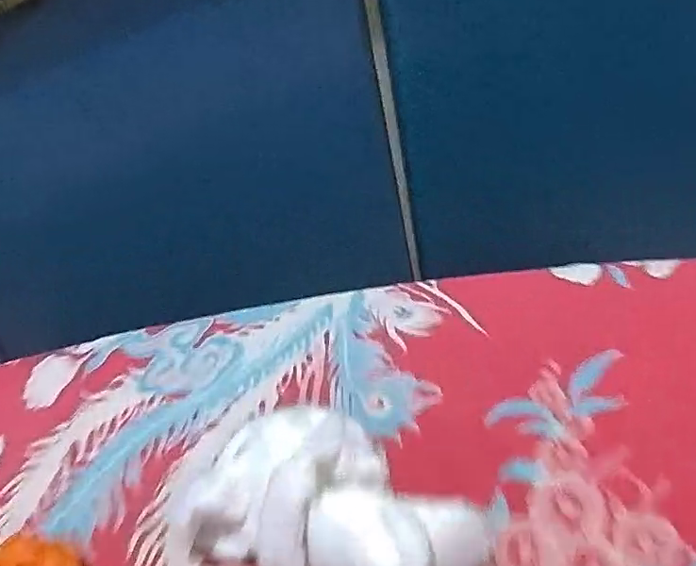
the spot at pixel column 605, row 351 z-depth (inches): 7.7
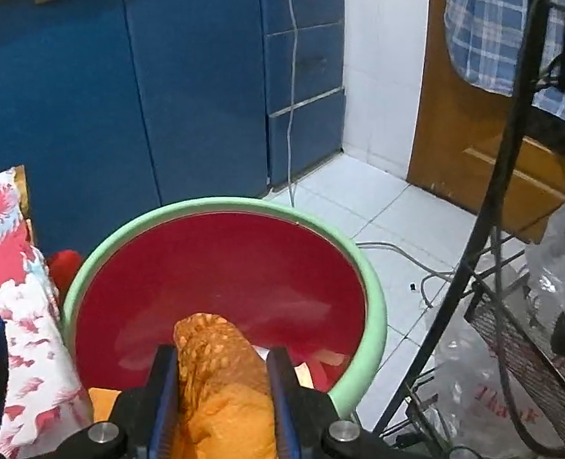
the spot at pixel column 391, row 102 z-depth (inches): 48.5
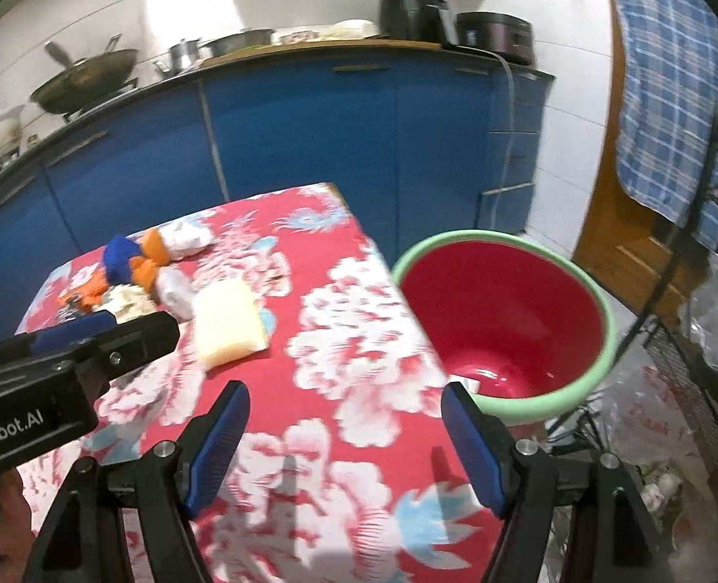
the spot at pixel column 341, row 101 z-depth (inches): 24.4
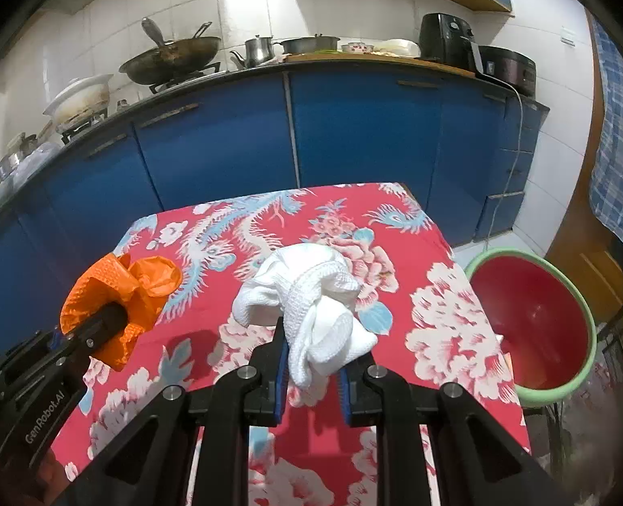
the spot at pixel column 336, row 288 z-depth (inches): 3.9
